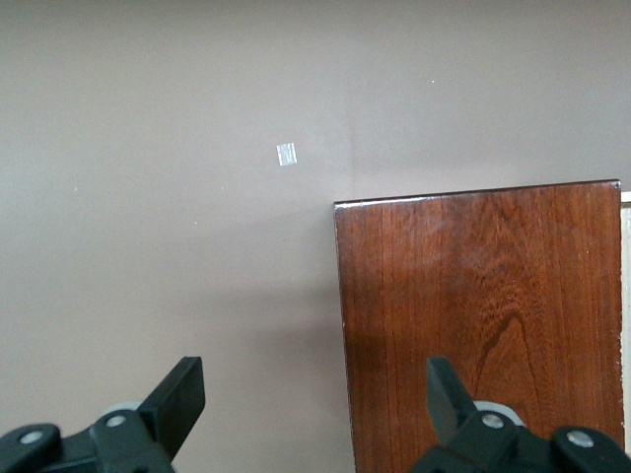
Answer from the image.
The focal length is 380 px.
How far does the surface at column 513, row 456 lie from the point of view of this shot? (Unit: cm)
around 9.5 cm
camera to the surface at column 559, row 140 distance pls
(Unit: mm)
around 541 mm
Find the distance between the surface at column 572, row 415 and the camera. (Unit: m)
around 0.357 m
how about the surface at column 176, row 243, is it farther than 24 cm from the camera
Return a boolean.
true
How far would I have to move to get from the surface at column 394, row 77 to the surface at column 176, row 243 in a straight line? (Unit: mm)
around 397 mm
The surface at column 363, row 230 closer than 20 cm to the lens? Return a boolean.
false
